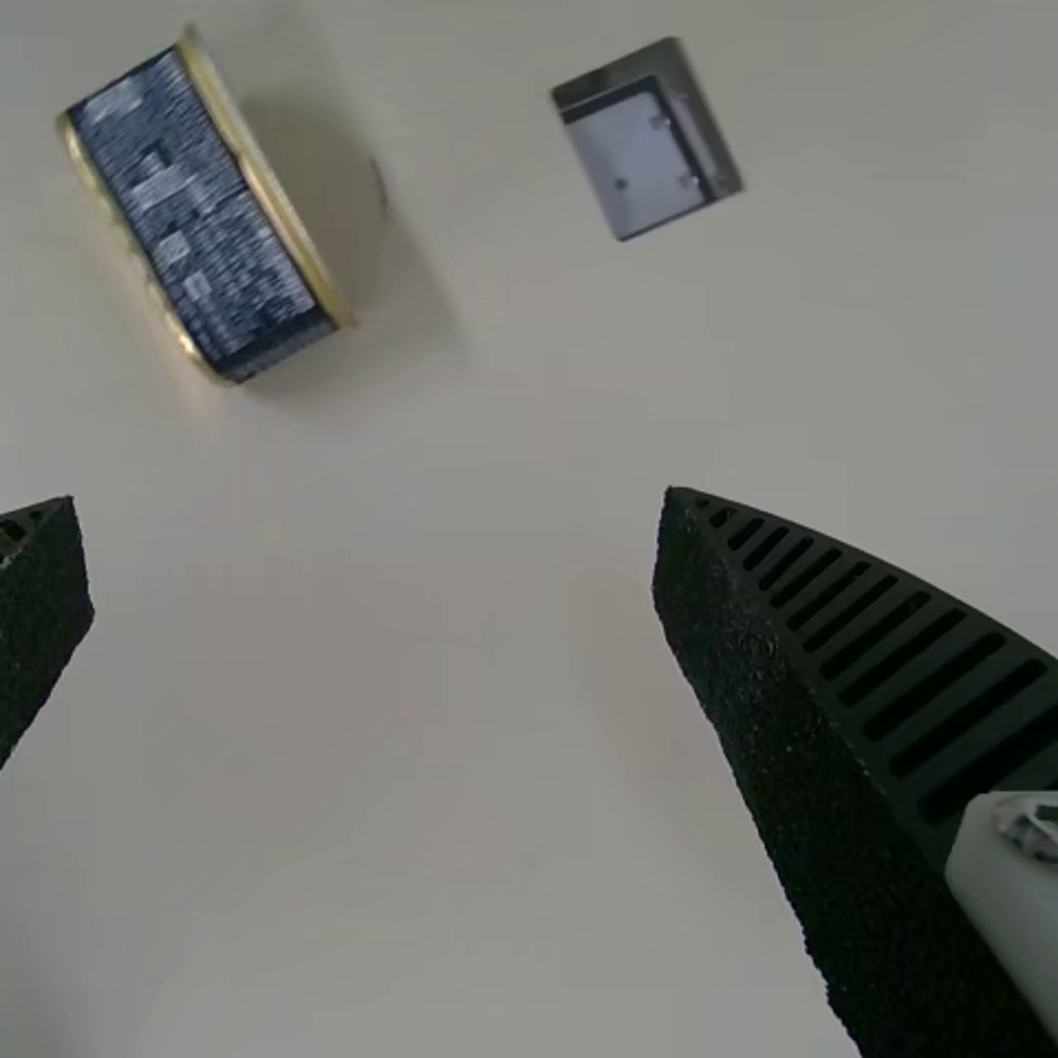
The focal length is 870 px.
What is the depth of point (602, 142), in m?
0.313
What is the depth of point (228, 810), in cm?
30.9
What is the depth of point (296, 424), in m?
0.309
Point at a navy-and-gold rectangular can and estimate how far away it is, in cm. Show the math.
Location: (166, 153)
Edge pixels: (133, 253), (271, 175)
Apparent size = sqrt((271 - 133)^2 + (253 - 175)^2) = 159 px
Real size: about 4.7 cm
Depth = focal length * real size / apparent size = 870 * 4.7 / 159 = 25.7 cm
